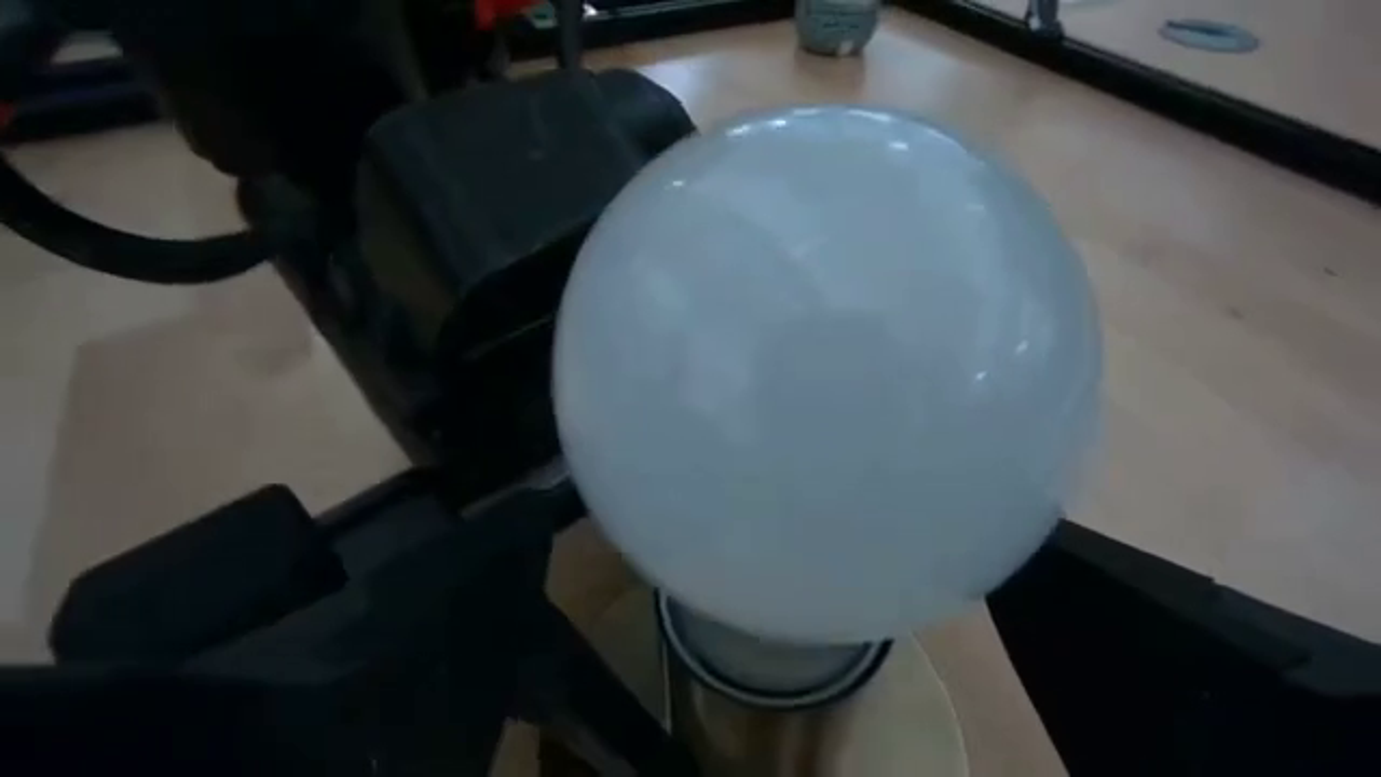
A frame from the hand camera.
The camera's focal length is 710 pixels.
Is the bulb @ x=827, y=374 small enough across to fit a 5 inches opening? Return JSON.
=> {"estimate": true}
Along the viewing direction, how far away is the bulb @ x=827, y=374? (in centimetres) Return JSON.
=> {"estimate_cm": 6.2}
